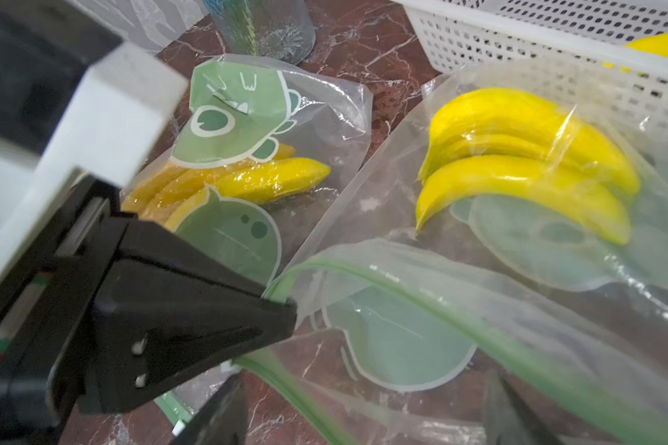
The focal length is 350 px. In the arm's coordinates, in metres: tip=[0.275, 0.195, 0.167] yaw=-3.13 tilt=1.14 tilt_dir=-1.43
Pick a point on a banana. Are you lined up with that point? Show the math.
Banana: pixel (512, 113)
Spot straight below the gripper: (432, 439)
Error right in the image ≈ 0.088 m
Error up in the image ≈ 0.186 m
Image right, in the arm's axes = (cos(yaw), sin(yaw)) = (cos(-3.13), sin(-3.13)) = (-1.000, -0.012)
Image up, in the arm's axes = (-sin(yaw), cos(yaw)) = (0.012, -1.000)
Move = error right · image right + error up · image up = 0.088 · (-1.000, -0.012) + 0.186 · (0.012, -1.000) = (-0.086, -0.187) m
New position = tip + move = (0.275, 0.195) + (-0.086, -0.187) = (0.189, 0.008) m
Distance to move = √((-0.086)² + (-0.187)²) = 0.206 m
Lined up (within 0.02 m)? 0.206 ≥ 0.02, so no
